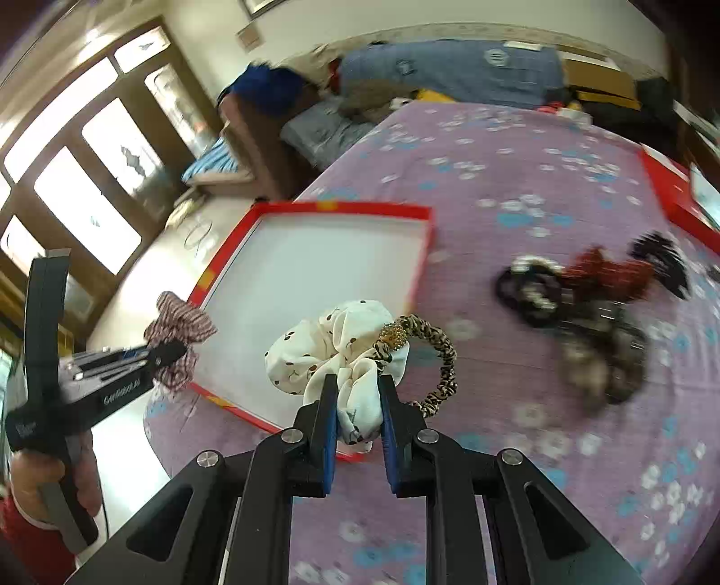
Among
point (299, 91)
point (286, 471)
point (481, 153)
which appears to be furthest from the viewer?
point (299, 91)

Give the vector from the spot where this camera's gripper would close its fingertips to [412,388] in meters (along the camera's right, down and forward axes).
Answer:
(0.046, 0.027, 0.089)

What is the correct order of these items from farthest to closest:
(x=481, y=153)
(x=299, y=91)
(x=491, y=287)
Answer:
(x=299, y=91) > (x=481, y=153) > (x=491, y=287)

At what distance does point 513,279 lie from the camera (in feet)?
0.765

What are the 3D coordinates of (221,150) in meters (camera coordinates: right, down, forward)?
(-1.309, -1.560, 2.143)

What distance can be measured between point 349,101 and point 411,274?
1.695m

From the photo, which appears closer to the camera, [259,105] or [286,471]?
[286,471]

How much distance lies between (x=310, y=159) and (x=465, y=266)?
5.040ft

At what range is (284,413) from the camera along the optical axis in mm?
230

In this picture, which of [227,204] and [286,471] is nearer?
[286,471]

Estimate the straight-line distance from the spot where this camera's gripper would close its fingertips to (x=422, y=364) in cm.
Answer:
11.2

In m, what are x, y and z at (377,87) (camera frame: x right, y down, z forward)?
(0.133, -1.371, 1.289)

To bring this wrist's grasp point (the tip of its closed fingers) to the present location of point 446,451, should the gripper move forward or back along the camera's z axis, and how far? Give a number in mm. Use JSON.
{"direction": "back", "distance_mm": 61}

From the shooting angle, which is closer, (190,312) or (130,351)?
(130,351)

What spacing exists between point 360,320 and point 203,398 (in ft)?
0.778

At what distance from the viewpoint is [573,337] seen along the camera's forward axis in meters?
0.168

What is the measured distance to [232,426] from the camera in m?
0.238

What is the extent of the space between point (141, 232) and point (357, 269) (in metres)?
3.427

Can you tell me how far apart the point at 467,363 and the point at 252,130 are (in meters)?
1.770

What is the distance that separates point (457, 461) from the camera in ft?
0.210

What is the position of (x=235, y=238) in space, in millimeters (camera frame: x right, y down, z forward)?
(-172, -104, 361)

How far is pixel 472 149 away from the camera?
0.376 metres

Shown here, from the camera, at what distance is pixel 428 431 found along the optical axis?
78mm

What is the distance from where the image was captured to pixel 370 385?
10.3 cm

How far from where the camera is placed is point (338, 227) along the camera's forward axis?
0.335 metres

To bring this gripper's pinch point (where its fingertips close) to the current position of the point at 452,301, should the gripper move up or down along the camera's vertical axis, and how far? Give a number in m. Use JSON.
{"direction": "up", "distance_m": 0.045}

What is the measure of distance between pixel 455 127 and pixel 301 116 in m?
1.421
